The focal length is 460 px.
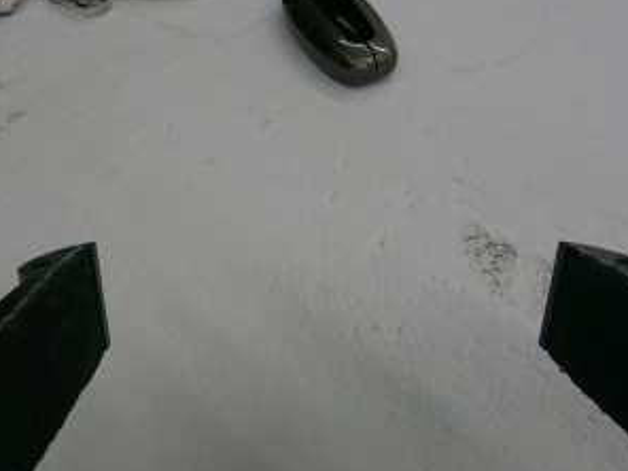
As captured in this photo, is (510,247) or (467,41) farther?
(467,41)

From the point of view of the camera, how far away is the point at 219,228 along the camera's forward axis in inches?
6.79

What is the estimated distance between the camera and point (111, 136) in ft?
0.67

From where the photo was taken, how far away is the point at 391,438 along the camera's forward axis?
129 mm

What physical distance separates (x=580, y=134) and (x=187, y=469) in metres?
0.19

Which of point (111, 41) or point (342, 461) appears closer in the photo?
point (342, 461)

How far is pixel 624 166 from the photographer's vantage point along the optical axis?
0.614 ft

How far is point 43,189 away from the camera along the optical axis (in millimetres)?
185

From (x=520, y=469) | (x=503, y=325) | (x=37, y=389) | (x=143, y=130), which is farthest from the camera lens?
(x=143, y=130)

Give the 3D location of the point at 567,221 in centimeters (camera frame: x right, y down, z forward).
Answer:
(9.0, -0.5, 17.2)

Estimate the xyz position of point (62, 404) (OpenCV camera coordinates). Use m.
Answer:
(-0.042, 0.028, 0.072)

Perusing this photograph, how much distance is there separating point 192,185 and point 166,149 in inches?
1.03

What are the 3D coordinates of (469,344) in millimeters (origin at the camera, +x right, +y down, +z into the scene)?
(47, 33, 145)

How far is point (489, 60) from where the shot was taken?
9.04 inches

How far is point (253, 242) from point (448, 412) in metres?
0.08

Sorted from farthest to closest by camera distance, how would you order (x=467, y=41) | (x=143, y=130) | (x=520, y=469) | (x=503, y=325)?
(x=467, y=41) → (x=143, y=130) → (x=503, y=325) → (x=520, y=469)

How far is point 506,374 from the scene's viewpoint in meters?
0.14

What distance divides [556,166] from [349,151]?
0.264 feet

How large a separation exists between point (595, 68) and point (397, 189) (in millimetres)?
120

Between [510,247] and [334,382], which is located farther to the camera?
[510,247]

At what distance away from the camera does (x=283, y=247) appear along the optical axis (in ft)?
0.55

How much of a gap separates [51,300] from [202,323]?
7.9cm

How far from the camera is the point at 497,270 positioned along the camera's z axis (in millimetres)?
160
